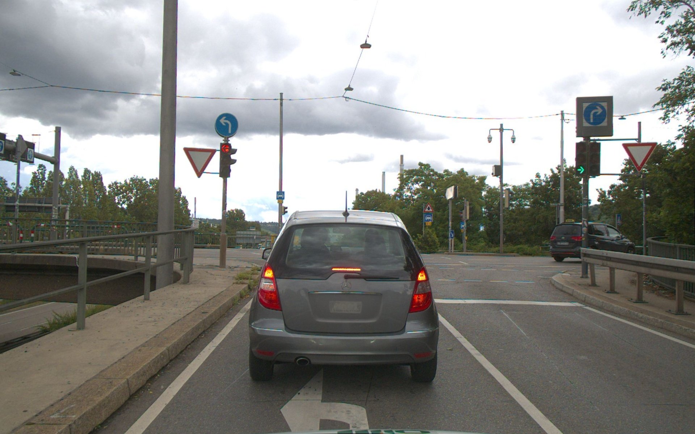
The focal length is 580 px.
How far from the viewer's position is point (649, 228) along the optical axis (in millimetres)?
16214

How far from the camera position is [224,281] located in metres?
12.3

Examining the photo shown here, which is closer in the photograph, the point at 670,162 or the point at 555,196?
the point at 670,162

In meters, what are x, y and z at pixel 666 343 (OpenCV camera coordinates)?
(4.05, 1.59, 7.53)

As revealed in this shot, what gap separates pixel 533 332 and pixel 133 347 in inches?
203

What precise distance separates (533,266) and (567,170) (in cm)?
3142

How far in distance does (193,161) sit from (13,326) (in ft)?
141

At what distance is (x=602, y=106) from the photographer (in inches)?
606

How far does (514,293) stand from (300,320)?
27.7ft

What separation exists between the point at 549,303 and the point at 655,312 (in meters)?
2.13

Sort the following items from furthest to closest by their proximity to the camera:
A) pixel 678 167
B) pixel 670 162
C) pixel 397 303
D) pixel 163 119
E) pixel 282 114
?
pixel 282 114 > pixel 670 162 > pixel 678 167 > pixel 163 119 > pixel 397 303

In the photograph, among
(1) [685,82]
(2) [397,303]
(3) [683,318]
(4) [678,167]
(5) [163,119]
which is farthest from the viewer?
(1) [685,82]

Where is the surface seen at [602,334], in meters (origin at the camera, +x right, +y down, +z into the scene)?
(3.40, 1.57, 7.96)

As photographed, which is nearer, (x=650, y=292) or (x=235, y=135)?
(x=650, y=292)

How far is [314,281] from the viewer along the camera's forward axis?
504 cm

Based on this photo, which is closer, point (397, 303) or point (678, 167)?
point (397, 303)

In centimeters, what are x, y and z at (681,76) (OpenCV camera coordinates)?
(1080, -431, 1924)

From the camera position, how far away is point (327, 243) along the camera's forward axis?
21.8 feet

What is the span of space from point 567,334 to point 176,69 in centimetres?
857

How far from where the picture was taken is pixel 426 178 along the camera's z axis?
71.9 meters

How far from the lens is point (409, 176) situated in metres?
73.8

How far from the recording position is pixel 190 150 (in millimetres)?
14941

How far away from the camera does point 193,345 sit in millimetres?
6750
